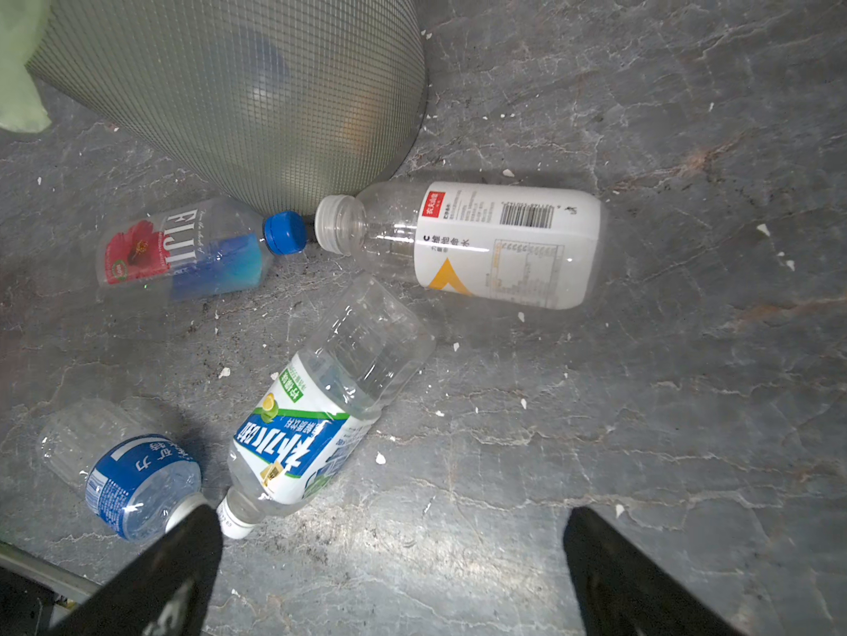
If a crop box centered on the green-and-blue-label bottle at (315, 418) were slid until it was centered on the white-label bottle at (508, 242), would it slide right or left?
Right.

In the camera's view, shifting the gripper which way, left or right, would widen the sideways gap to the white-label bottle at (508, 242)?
Left.

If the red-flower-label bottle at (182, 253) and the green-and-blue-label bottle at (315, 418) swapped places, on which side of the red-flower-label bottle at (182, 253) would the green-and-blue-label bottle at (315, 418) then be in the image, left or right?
Left.

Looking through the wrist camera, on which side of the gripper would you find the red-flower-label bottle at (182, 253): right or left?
Left.

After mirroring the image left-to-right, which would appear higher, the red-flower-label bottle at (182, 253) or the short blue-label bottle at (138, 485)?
The red-flower-label bottle.

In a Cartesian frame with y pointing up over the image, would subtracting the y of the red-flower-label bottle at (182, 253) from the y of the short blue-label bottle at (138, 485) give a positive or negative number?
Negative.

